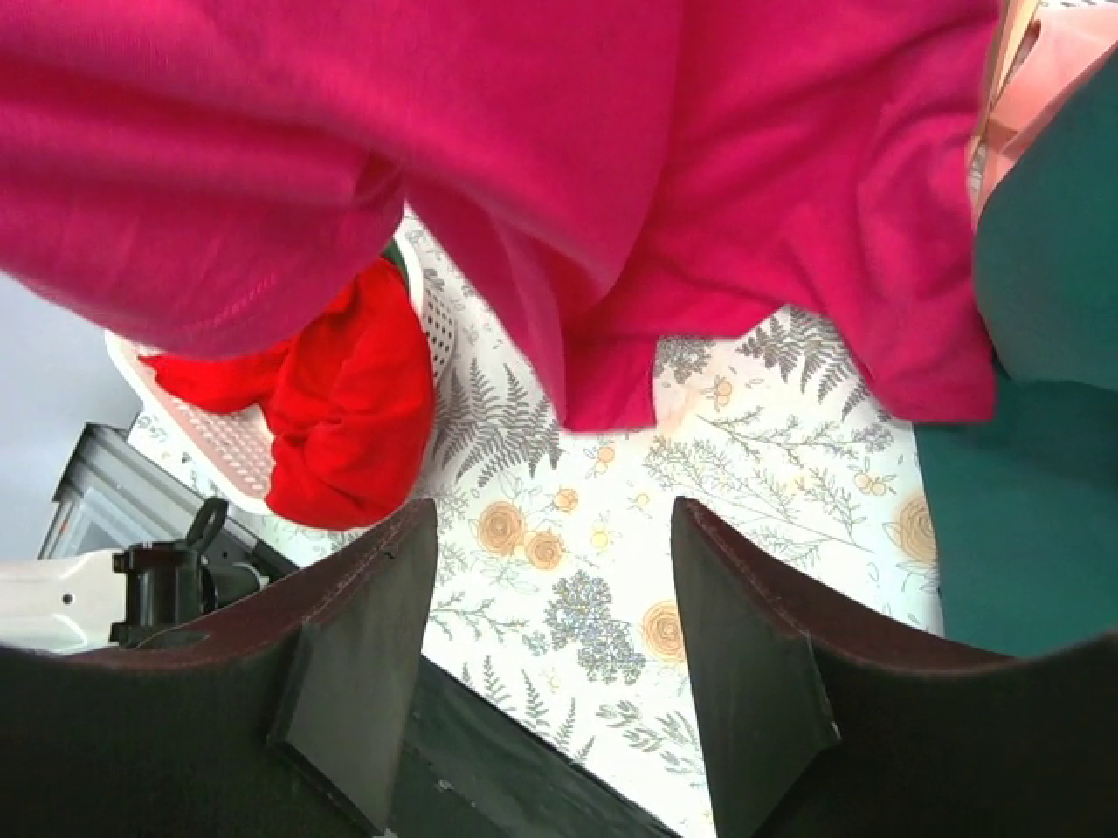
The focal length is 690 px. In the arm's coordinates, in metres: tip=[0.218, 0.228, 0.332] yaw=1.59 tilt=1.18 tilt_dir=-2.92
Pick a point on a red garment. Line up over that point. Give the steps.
Red garment: pixel (343, 391)
Spot straight below the gripper: (781, 577)
Error right in the picture ≈ -0.265 m
Error up in the picture ≈ 0.124 m
Picture right, in the arm's axes = (cos(yaw), sin(yaw)) = (cos(1.59), sin(1.59)) = (-0.019, 1.000)
Picture up, in the arm's axes = (-sin(yaw), cos(yaw)) = (-1.000, -0.019)
Move = error right · picture right + error up · picture up = -0.265 · (-0.019, 1.000) + 0.124 · (-1.000, -0.019) = (-0.119, -0.267) m
Target = tip + move = (0.218, 0.228) + (-0.119, -0.267) = (0.099, -0.039) m
Distance to move = √((-0.119)² + (-0.267)²) = 0.292 m
Lined up to begin with (within 0.02 m)? 0.292 ≥ 0.02, so no
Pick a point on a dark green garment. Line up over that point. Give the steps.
Dark green garment: pixel (1022, 487)
Spot straight below the gripper: (781, 577)
Error right in the picture ≈ 0.132 m
Error up in the picture ≈ 0.042 m
Picture right, in the arm's axes = (cos(yaw), sin(yaw)) = (cos(1.59), sin(1.59)) = (-0.019, 1.000)
Picture up, in the arm's axes = (-sin(yaw), cos(yaw)) = (-1.000, -0.019)
Move = error right · picture right + error up · picture up = 0.132 · (-0.019, 1.000) + 0.042 · (-1.000, -0.019) = (-0.045, 0.131) m
Target = tip + move = (0.218, 0.228) + (-0.045, 0.131) = (0.173, 0.359) m
Distance to move = √((-0.045)² + 0.131²) = 0.139 m
Lined up to begin with (within 0.02 m)? 0.139 ≥ 0.02, so no
